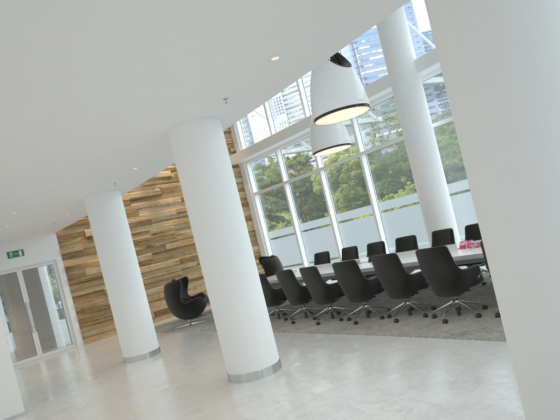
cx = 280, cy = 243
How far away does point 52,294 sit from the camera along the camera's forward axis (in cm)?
1285

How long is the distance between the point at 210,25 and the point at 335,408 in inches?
126

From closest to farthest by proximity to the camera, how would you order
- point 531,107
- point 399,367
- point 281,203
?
point 531,107, point 399,367, point 281,203

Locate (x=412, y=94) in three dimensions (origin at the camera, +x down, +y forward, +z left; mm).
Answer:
(-3200, 10435, -2853)

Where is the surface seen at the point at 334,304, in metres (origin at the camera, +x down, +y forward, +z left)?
(1.19, 9.41, -1.07)

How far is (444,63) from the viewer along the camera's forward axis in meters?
2.71

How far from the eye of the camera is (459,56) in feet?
8.47

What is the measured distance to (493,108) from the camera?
2490mm

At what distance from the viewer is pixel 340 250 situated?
1398cm

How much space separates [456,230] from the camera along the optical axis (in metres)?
10.6

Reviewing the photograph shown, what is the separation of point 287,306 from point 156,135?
581 centimetres

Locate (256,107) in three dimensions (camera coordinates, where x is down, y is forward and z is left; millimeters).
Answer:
(-1612, 5741, 275)

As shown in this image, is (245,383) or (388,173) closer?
(245,383)

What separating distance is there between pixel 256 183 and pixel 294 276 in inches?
334

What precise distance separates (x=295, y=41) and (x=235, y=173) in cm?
1241

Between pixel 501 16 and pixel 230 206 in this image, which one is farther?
pixel 230 206

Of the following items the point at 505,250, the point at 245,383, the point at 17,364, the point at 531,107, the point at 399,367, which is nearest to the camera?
the point at 531,107

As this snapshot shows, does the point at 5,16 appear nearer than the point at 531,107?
No

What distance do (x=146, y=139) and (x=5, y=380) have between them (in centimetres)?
383

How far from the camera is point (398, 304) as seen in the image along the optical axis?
311 inches

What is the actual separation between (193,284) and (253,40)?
38.5ft

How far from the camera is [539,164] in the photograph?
2.42 meters

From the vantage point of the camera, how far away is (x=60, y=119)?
4.53 m
